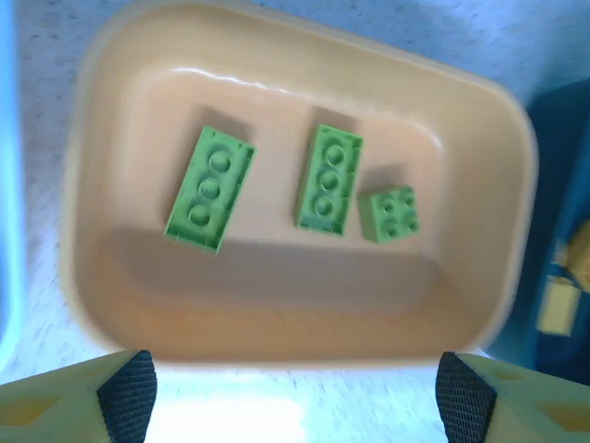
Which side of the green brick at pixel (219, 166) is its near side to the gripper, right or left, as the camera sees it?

right

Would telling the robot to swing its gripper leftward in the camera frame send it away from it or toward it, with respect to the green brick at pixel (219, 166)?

toward it

